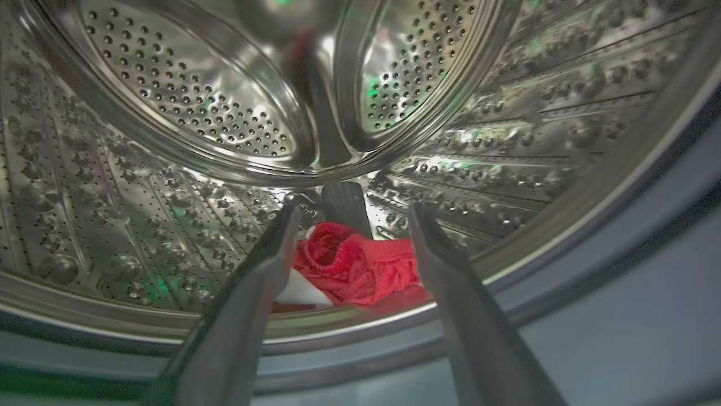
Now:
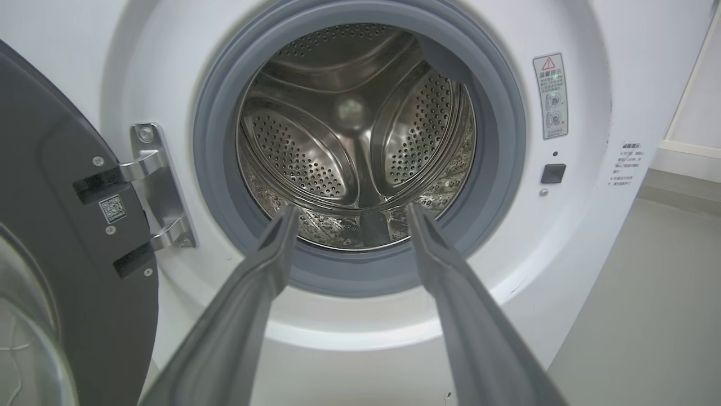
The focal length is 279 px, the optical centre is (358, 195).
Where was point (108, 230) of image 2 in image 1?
out of view
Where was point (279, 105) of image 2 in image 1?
out of view
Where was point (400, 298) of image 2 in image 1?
out of view
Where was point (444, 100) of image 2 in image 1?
out of view
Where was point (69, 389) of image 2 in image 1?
out of view
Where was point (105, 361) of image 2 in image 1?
out of view
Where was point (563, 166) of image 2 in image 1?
out of view
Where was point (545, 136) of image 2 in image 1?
out of view
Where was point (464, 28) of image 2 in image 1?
out of view
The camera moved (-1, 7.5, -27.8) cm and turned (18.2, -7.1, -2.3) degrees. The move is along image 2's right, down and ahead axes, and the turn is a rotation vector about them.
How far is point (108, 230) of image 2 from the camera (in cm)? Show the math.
In image 1: out of view, so can't triangulate
Estimated depth ≈ 22.5 cm
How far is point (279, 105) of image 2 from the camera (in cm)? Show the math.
In image 1: out of view, so can't triangulate
Estimated depth ≈ 62.4 cm
